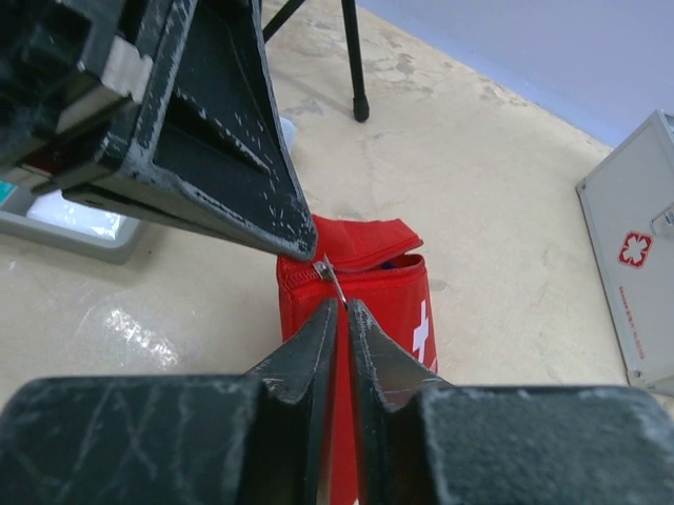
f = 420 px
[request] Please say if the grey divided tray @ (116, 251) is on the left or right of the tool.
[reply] left
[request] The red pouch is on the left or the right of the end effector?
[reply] right
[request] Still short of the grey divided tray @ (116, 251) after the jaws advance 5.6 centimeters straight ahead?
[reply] yes
